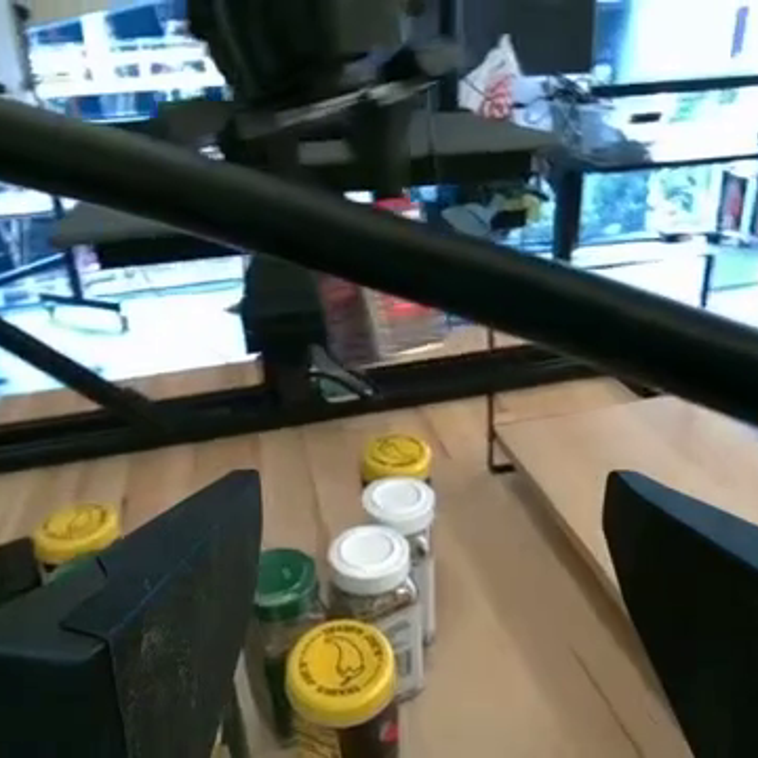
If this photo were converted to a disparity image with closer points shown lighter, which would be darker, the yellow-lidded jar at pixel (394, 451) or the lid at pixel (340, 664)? The yellow-lidded jar.
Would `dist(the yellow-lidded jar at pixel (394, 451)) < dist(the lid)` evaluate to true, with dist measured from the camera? No.
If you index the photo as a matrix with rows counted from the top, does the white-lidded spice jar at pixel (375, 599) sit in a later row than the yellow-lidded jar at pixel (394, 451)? Yes.
